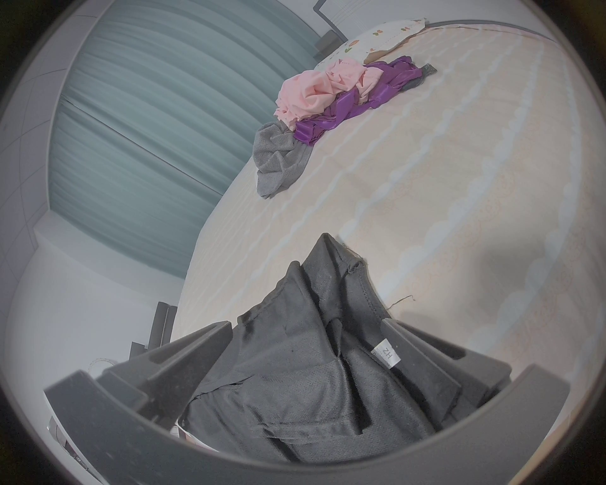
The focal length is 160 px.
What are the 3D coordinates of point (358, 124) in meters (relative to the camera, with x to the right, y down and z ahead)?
(0.105, -0.222, 0.257)

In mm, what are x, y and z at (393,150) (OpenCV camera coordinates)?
(114, -116, 172)

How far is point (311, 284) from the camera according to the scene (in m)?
0.160

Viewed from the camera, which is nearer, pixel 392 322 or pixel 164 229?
pixel 392 322

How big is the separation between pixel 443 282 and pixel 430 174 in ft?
0.341

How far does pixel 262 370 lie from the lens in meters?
0.153

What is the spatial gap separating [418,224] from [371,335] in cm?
9.9

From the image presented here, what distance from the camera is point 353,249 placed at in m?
0.160

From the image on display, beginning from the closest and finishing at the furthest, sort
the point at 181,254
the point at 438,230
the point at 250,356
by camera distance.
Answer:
the point at 438,230 < the point at 250,356 < the point at 181,254

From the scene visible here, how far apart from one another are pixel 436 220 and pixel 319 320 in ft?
0.420

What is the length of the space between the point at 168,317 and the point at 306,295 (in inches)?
99.55

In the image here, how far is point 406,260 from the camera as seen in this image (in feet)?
0.387

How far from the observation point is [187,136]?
1098mm

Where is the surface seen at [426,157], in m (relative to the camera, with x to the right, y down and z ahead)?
(0.132, -0.091, 0.135)

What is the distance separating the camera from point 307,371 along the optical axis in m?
0.122

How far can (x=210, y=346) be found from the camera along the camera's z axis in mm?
67

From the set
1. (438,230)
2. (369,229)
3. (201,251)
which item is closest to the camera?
(438,230)

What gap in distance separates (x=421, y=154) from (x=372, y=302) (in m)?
0.163

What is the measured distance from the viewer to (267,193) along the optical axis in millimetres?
348

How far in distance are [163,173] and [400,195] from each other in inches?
76.21

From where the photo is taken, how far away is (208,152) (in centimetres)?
124.5

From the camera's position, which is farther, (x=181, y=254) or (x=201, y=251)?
(x=181, y=254)
